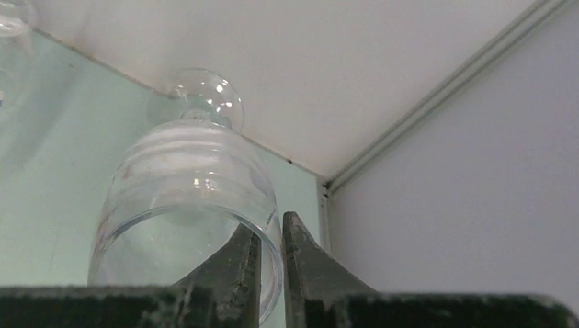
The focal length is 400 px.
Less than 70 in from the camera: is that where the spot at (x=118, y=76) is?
yes
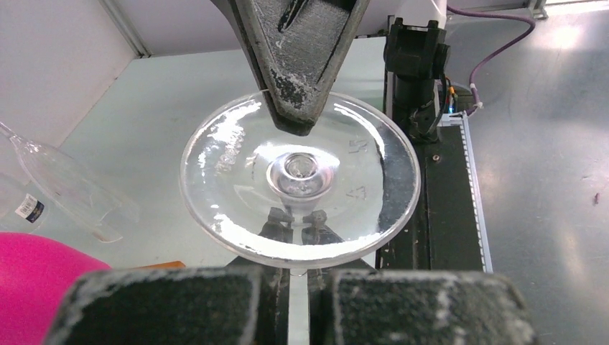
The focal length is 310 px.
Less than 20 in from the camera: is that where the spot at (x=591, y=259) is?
yes
